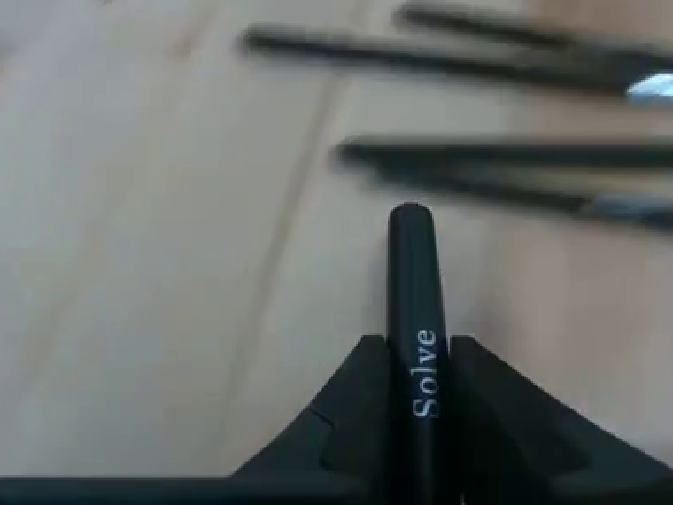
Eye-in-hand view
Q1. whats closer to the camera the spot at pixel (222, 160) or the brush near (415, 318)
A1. brush near (415, 318)

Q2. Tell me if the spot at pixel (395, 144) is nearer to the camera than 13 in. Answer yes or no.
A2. Yes.

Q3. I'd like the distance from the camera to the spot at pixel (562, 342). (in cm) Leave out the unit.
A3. 12.6

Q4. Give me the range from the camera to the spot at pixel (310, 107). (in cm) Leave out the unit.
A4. 16.2

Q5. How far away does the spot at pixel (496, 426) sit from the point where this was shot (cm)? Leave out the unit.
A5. 7.1

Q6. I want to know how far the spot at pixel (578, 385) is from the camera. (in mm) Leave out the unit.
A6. 121

